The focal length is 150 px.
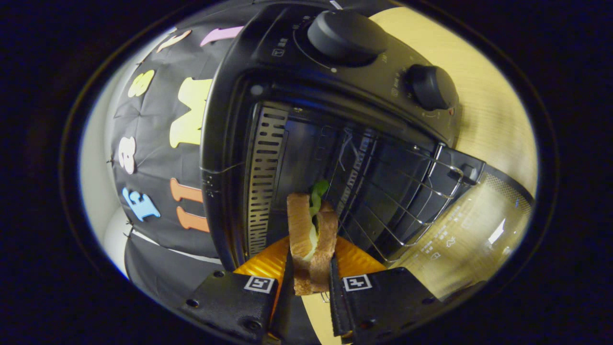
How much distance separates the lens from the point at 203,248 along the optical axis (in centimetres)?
62.3

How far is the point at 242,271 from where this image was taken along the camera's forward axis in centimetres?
7.0

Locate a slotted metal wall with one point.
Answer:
[263,177]

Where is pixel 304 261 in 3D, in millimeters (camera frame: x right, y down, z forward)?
(-5, 70, 92)

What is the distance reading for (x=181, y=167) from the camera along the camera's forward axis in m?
0.49

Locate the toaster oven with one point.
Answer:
(268, 86)

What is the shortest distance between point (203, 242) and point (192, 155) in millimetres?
542

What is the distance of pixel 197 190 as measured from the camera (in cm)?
53.5

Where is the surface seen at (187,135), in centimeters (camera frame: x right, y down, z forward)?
(-49.7, -18.3, 45.2)

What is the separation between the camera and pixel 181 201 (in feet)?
1.74

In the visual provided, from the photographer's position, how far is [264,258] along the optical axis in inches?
3.57

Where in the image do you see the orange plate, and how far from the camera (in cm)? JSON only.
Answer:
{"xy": [357, 261], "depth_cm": 8.6}

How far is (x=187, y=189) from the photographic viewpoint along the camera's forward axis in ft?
1.71

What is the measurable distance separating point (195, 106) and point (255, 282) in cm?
67.6

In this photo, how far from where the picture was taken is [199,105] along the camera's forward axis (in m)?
0.42

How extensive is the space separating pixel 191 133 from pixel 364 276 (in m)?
0.69
